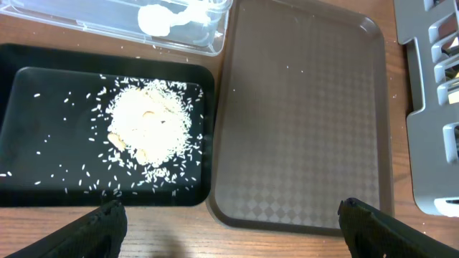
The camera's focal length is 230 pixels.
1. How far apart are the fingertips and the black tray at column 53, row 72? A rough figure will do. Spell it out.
three hundred forty-two millimetres
